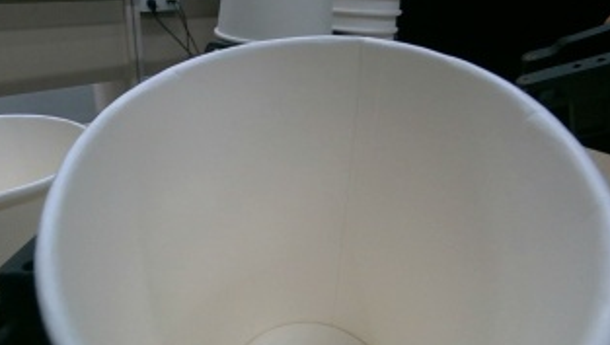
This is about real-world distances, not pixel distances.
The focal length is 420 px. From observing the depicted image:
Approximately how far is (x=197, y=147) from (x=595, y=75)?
225 millimetres

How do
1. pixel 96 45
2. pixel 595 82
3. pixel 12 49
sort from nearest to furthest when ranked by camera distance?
1. pixel 595 82
2. pixel 12 49
3. pixel 96 45

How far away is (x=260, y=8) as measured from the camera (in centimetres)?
26.8

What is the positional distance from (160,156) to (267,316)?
0.071 metres

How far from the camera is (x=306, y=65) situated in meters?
0.096

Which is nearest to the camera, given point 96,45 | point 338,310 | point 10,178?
point 338,310

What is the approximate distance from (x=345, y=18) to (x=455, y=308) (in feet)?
0.939

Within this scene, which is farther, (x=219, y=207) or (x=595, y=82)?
(x=595, y=82)

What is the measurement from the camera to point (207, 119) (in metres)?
0.090

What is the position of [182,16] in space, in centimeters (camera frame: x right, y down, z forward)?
(-46.0, -58.3, 154.6)

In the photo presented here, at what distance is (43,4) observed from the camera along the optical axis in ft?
4.123

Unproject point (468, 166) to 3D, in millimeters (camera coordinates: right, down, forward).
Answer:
(31, -1, 84)

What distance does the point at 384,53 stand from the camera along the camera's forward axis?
0.093 meters

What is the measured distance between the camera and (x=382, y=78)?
0.311 feet

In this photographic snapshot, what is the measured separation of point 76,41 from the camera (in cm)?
136.7

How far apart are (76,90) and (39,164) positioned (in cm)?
148.3

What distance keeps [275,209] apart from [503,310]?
5.5cm

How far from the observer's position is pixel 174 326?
91 mm

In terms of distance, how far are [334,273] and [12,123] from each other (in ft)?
0.605

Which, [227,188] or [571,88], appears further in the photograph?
[571,88]

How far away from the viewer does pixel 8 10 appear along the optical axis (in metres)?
1.207

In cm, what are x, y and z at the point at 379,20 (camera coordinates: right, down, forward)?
(5.8, -12.1, 34.5)

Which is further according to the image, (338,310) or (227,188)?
(338,310)
